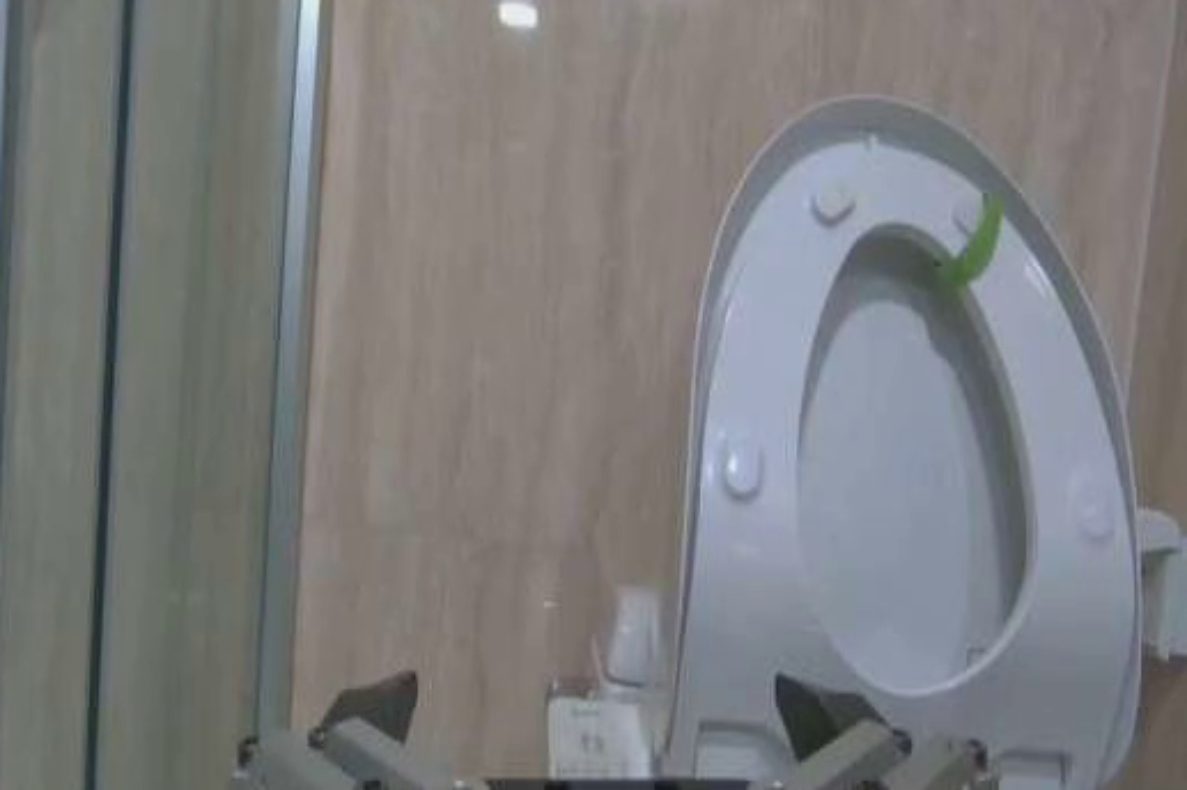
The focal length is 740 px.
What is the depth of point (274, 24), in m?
0.836
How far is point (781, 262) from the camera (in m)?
0.644
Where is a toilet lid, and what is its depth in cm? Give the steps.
Position in the image: (912, 513)
Opposite edges: (693, 435), (1128, 462)
Size in pixels = sqrt((1128 - 693)^2 + (462 - 435)^2) = 436 px
Real size: about 36.9 cm
Depth = focal length * real size / size in pixels = 740 * 36.9 / 436 = 62.6 cm
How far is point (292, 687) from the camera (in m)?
0.923
